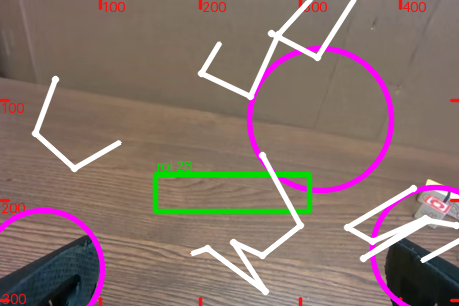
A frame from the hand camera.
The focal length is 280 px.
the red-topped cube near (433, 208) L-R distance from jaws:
Right 273 millimetres.
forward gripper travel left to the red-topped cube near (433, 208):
241 millimetres.
